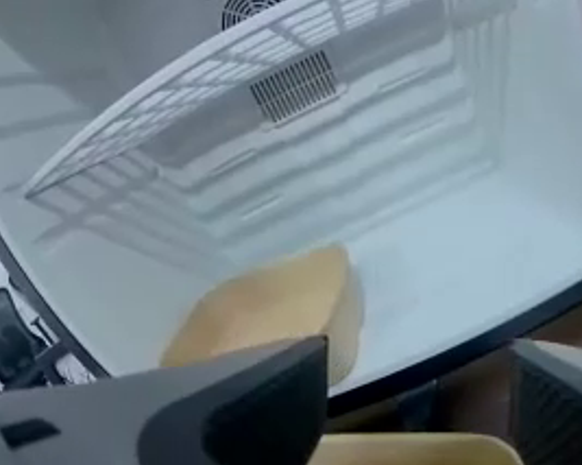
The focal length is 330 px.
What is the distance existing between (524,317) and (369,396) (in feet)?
0.398

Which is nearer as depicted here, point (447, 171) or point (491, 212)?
point (491, 212)

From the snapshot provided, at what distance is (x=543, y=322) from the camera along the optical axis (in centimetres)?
18.4

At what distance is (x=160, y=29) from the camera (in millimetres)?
339

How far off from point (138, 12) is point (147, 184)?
0.624 ft

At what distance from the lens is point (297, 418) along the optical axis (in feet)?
0.282

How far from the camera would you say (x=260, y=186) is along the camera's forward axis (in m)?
0.396

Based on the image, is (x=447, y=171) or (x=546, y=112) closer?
(x=546, y=112)

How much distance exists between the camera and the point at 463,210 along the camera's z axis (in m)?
0.298

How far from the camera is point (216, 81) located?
24.9 cm

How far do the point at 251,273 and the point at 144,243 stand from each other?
10.6cm

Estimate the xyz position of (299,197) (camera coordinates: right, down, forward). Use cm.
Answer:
(0.9, -4.0, 39.3)

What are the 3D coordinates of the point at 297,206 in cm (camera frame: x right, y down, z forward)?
(0.7, -3.1, 39.9)

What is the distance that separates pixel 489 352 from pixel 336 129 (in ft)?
0.879

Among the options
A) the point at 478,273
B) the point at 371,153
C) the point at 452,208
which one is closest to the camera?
the point at 478,273

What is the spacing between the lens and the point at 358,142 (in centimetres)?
35.3

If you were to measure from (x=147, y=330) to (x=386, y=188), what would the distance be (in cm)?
27.8

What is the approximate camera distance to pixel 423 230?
12.27 inches

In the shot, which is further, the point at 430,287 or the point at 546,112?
the point at 430,287

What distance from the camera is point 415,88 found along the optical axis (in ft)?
1.022

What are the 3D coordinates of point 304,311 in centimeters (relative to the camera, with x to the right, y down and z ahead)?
(1.0, 6.9, 29.8)

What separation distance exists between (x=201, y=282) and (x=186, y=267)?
0.025 metres

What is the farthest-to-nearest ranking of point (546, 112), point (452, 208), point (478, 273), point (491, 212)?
point (452, 208) → point (491, 212) → point (478, 273) → point (546, 112)
